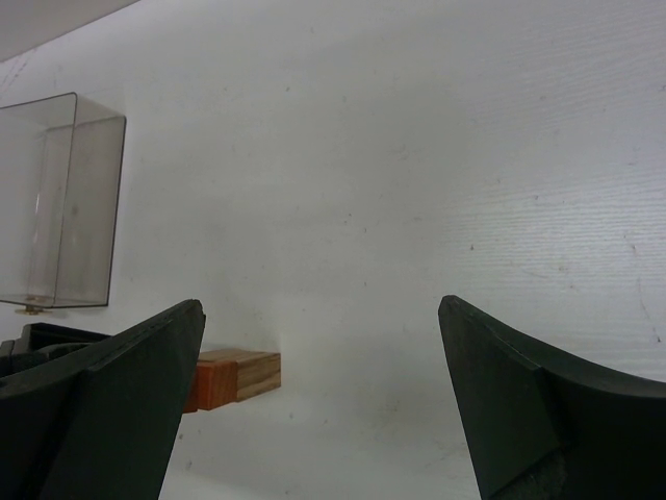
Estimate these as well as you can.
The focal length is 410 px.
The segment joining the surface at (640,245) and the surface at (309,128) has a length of 0.26 m.
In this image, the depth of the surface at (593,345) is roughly 0.26 m.
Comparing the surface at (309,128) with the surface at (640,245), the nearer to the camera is the surface at (640,245).
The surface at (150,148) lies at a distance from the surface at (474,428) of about 0.45 m.
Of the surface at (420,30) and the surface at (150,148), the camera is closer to the surface at (420,30).
